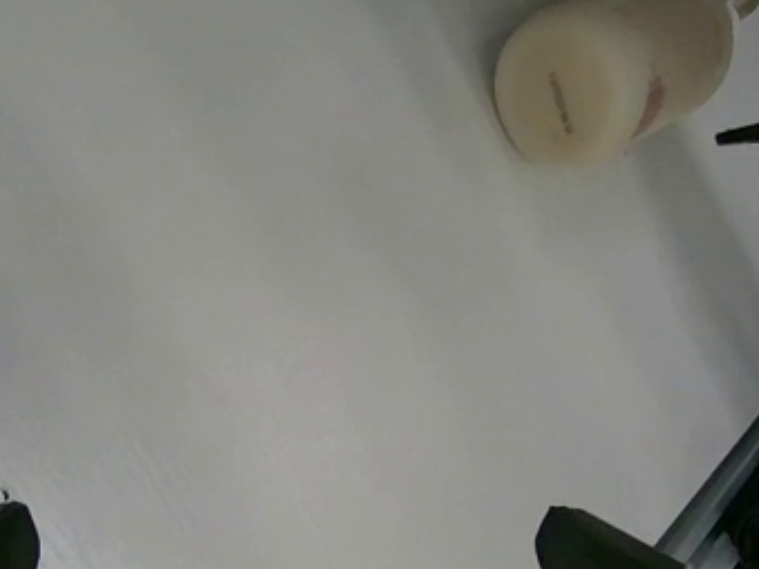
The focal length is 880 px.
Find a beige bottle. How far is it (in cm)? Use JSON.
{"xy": [605, 66], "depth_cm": 40.2}
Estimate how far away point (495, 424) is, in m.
0.424
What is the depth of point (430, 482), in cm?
39.7
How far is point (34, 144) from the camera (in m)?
0.319
